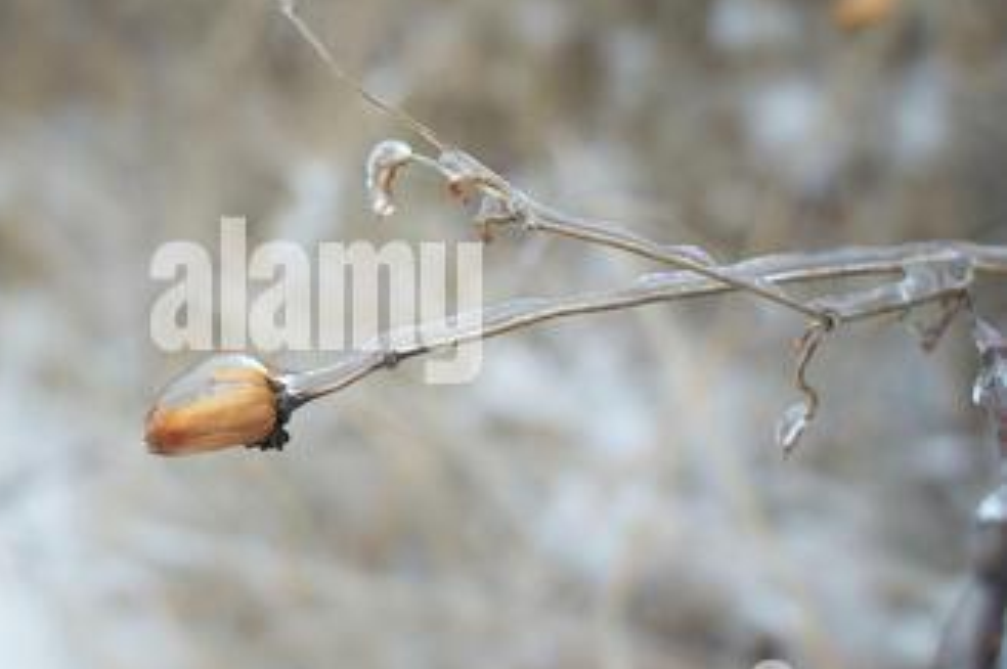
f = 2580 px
How far do you reckon the dried seed pod at pixel 216,409 is from the thin branch at pixel 520,204 (centimeters)? A rough figure will do. Don't use digits.
=> four centimetres
Give me the range from the camera to the thin branch at pixel 520,204. In centimeters, please. A rough figure will do. Don't use digits.
=> thirty-one centimetres
I'm curious how wide the dried seed pod at pixel 216,409 is. In centimeters, please. A rough figure will do. Don't use digits.
=> one centimetre
